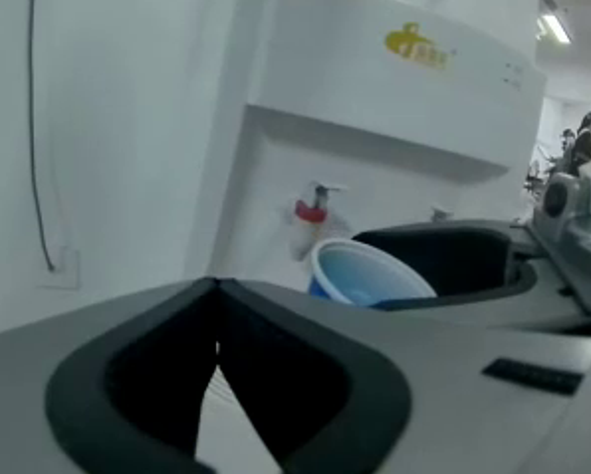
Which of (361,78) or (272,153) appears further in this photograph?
(272,153)

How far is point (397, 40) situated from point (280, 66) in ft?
0.308

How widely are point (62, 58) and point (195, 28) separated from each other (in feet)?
0.703

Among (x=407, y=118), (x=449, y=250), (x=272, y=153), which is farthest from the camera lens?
(x=272, y=153)

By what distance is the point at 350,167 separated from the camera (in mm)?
275

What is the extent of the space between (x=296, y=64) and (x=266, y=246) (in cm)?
17.2

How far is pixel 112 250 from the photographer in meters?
0.472

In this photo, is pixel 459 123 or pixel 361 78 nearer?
pixel 361 78

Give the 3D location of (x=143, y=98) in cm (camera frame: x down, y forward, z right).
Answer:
(-20.4, 37.6, -22.5)

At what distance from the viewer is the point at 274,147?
257 millimetres

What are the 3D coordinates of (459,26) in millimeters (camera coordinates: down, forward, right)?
(-152, 199, 143)

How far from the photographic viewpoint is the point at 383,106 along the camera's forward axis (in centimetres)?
22.0

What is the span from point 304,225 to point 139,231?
362 mm

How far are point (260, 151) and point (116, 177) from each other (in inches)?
11.76

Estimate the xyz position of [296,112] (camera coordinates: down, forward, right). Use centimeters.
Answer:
(-9.1, 21.3, 0.4)

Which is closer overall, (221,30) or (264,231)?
(264,231)

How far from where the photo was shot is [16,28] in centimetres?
22.1

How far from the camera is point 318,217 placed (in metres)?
0.235

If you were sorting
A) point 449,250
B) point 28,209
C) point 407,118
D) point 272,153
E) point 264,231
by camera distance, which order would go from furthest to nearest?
point 28,209 > point 264,231 > point 272,153 > point 407,118 > point 449,250

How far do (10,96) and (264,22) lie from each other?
0.395m

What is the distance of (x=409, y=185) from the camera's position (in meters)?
0.289

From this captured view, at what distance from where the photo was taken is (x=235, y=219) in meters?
0.282

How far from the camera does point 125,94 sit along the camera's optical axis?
0.359m
